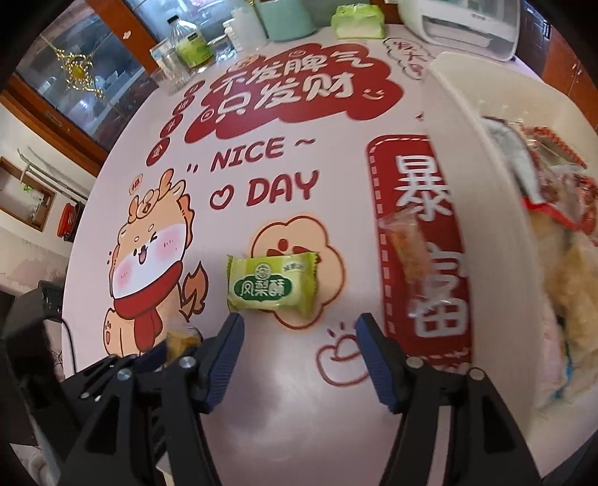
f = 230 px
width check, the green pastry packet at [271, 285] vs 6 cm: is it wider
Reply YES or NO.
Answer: NO
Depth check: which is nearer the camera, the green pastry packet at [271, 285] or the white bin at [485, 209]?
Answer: Pretty sure it's the white bin.
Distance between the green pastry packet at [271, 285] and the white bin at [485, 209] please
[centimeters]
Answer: Looks like 14.8 cm.
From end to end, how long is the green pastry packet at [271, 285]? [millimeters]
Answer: close to 67 mm
